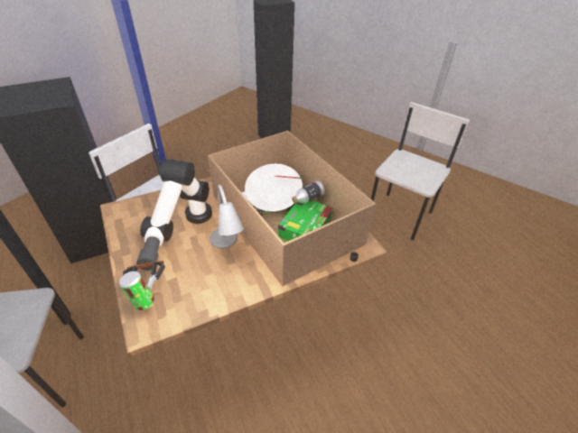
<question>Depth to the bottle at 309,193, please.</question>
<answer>about 1.50 m</answer>
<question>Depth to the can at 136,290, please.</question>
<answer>about 1.16 m</answer>
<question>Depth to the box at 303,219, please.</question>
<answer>about 1.51 m</answer>
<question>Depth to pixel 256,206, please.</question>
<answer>about 1.54 m</answer>
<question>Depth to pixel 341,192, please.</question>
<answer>about 1.51 m</answer>
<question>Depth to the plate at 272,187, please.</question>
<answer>about 1.61 m</answer>
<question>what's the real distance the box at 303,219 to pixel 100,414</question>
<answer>about 1.48 m</answer>
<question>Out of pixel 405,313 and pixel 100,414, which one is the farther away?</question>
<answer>pixel 405,313</answer>
